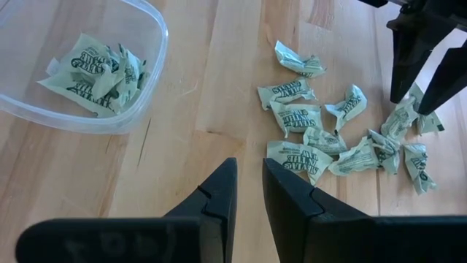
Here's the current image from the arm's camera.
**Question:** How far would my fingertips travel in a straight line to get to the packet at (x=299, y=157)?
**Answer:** 9 cm

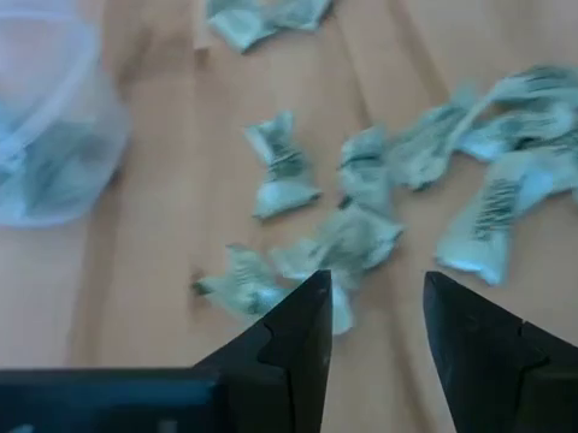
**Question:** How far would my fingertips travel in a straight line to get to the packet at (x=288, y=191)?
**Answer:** 7 cm

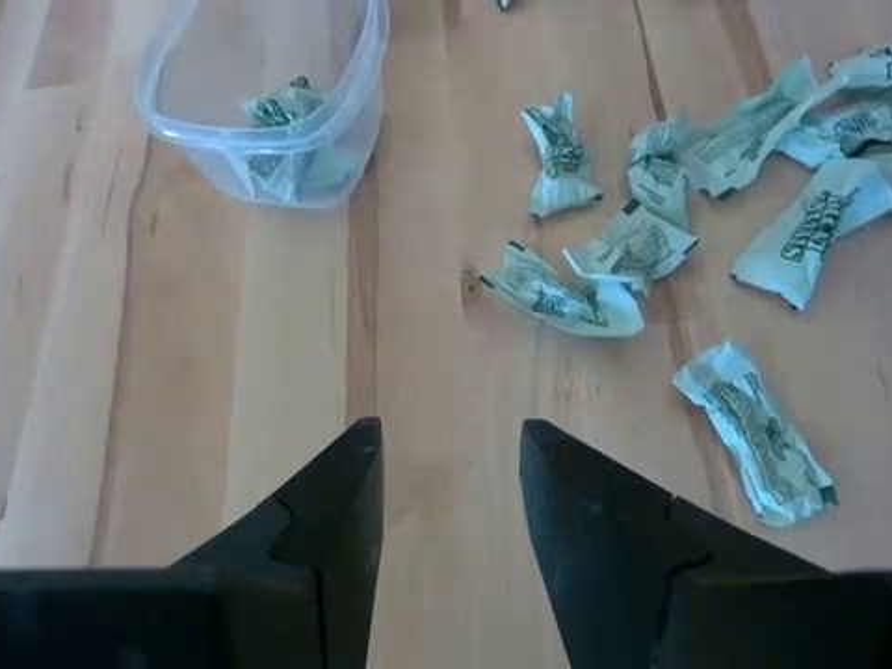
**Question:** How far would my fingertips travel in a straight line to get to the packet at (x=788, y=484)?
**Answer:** 13 cm

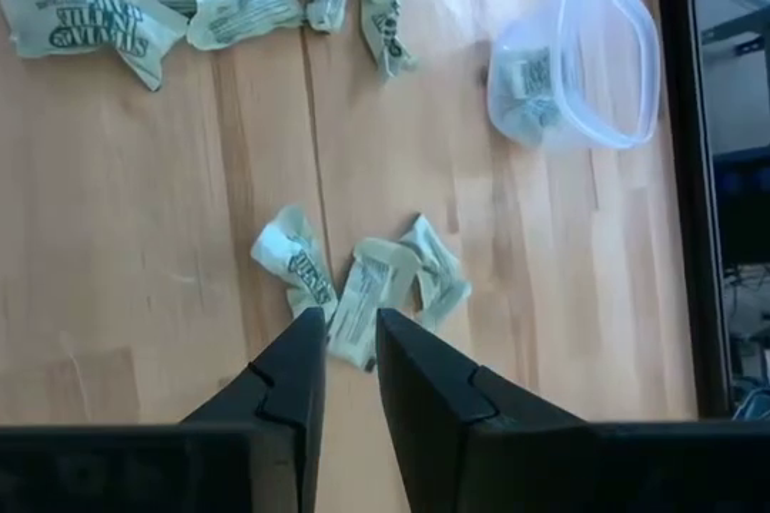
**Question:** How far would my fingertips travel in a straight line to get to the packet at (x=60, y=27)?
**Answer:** 14 cm

